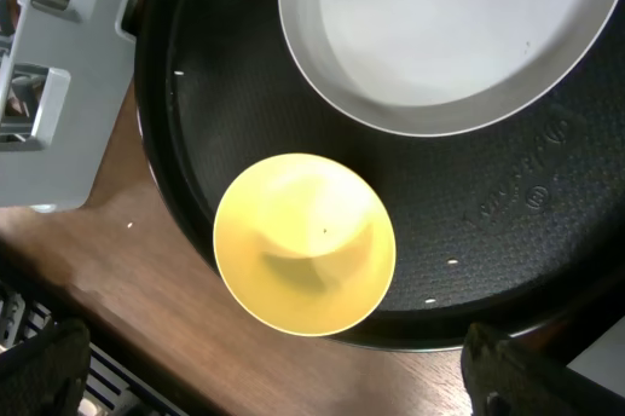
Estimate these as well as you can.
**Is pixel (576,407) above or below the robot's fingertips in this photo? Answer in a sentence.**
Pixel (576,407) appears below the robot's fingertips in the photo.

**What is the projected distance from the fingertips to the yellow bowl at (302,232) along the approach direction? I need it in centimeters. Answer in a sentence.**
Only counting the approach direction, the yellow bowl at (302,232) is forward of the fingertip plane by 18.6 cm.

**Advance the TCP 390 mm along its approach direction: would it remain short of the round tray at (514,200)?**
nope

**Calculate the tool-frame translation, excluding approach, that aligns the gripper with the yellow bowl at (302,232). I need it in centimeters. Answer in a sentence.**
The alignment correction needed for the yellow bowl at (302,232) in the gripper's own frame is 2.1 cm right and 7.6 cm down.

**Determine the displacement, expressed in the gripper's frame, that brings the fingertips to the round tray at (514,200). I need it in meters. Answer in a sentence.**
The fingertips will meet the round tray at (514,200) after a gripper-frame move of 0.154 m right, 0.035 m down and 0.157 m forward.

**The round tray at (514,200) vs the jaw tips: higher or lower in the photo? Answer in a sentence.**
In the photo, the round tray at (514,200) appears higher than the jaw tips.

